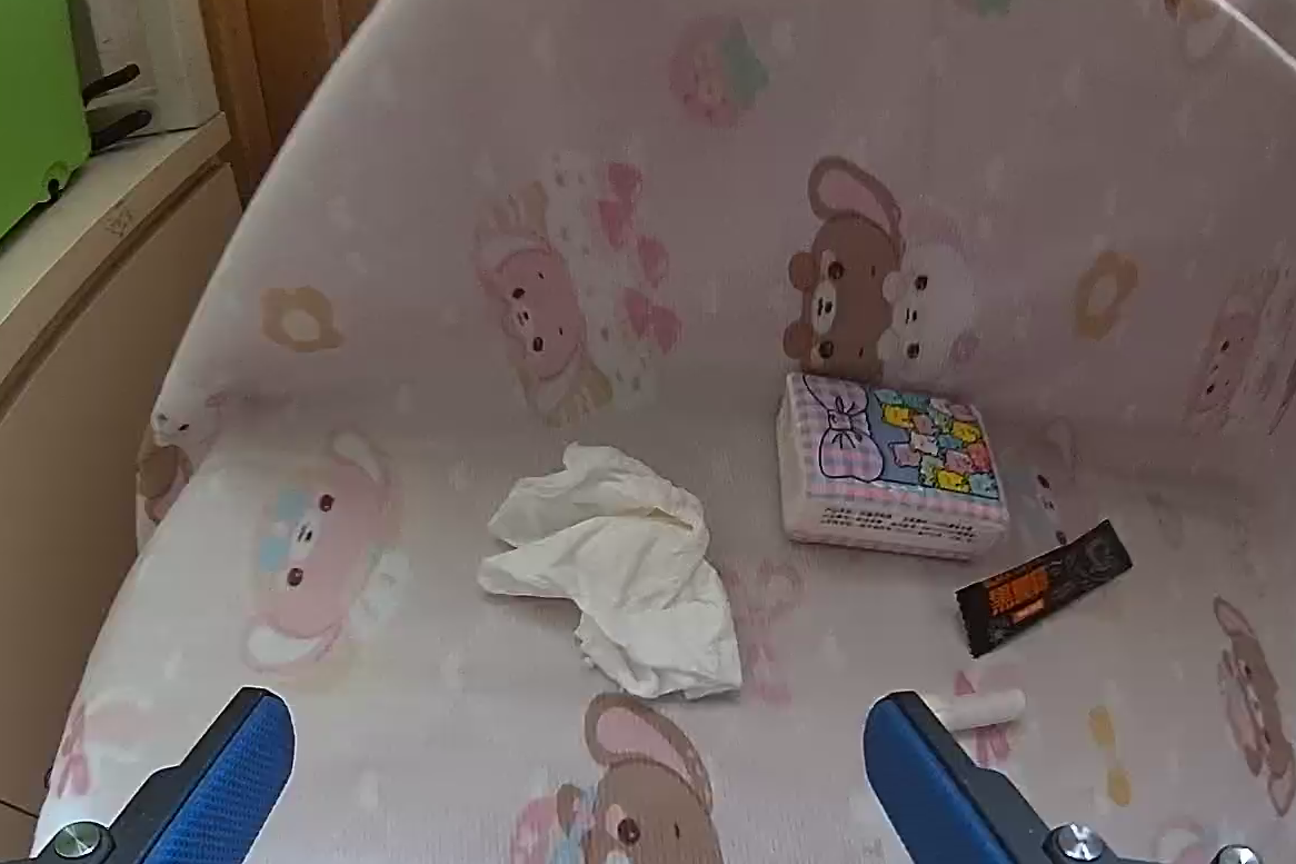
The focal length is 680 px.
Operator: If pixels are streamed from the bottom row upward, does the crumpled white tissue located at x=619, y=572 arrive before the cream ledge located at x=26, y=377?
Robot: yes
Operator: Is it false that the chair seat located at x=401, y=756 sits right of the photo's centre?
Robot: yes
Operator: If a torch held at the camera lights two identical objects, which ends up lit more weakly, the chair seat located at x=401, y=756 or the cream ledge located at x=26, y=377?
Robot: the cream ledge
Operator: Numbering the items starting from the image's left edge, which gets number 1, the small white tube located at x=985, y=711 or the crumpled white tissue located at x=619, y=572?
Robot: the crumpled white tissue
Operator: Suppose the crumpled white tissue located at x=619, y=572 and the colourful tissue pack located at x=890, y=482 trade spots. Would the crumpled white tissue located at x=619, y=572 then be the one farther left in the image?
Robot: no
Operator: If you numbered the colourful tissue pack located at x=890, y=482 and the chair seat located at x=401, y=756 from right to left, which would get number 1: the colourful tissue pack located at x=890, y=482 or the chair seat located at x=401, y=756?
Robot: the colourful tissue pack
